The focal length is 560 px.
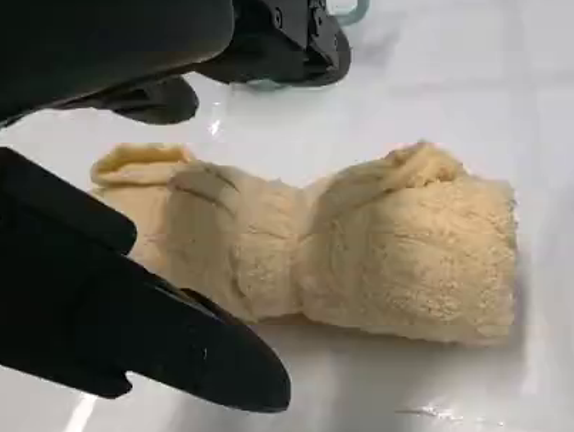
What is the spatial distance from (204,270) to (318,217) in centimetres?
4.4

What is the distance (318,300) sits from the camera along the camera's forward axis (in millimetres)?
196

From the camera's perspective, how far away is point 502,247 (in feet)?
0.598

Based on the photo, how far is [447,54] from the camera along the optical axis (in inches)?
13.46

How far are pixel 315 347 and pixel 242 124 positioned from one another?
0.168 metres

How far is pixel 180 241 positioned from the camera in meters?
0.198

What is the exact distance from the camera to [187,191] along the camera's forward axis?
201mm

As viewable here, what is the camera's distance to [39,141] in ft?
1.322

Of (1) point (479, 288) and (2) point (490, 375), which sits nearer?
(1) point (479, 288)

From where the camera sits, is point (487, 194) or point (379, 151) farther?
point (379, 151)

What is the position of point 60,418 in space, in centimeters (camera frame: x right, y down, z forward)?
(-9.6, 8.6, 23.3)

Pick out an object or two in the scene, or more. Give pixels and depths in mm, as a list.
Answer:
- rolled yellow towel (349,251): 189 mm

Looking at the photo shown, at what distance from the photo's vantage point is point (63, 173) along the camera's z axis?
365mm

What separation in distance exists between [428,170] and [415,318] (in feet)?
0.163

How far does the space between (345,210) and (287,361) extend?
71 millimetres

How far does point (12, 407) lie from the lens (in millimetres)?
243

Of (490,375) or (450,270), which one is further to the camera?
(490,375)

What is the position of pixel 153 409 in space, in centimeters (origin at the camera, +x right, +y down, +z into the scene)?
(-5.4, 7.8, 22.6)
